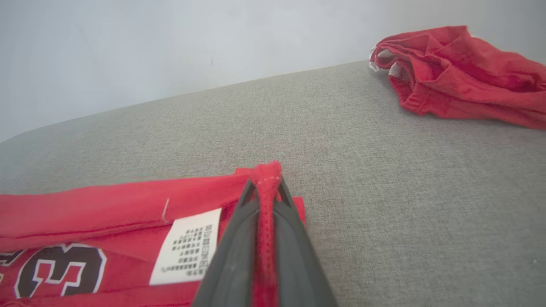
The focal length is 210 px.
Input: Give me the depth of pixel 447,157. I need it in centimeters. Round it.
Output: The distance from the camera to pixel 447,157 is 16 cm.
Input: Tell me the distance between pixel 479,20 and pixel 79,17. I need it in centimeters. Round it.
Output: Pixel 479,20 and pixel 79,17 sit about 84 cm from each other.
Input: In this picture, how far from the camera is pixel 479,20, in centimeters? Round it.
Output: In this image, the depth of pixel 479,20 is roughly 40 cm.
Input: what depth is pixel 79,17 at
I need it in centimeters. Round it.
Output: The distance from the camera to pixel 79,17 is 43 cm.
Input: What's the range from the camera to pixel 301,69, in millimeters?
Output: In this image, the depth of pixel 301,69 is roughly 482 mm.
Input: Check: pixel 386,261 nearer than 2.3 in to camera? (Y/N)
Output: N
